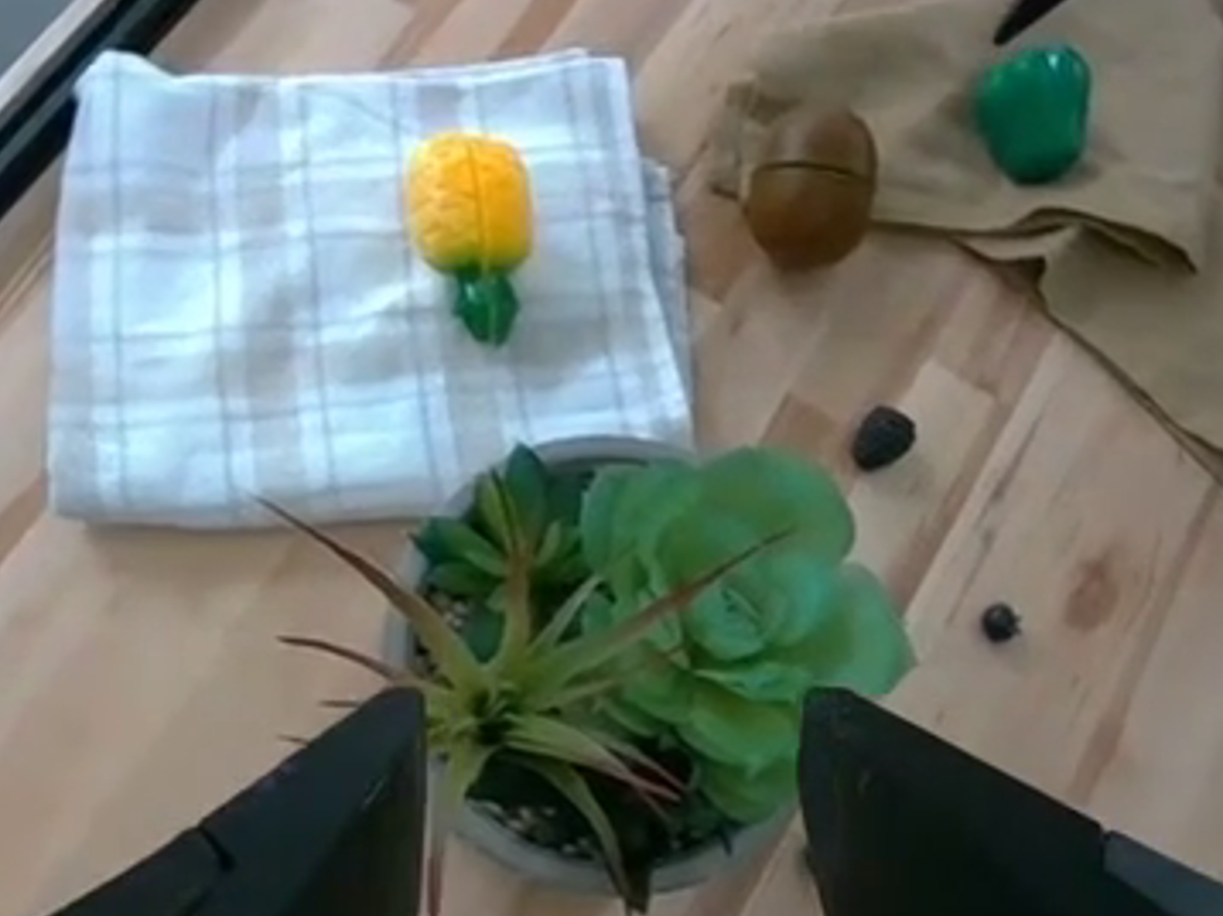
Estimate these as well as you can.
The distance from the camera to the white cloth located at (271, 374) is four hundred thirty-five millimetres.
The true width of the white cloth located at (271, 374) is two hundred fifty-four millimetres.
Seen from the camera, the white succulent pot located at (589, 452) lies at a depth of three hundred twenty-five millimetres.
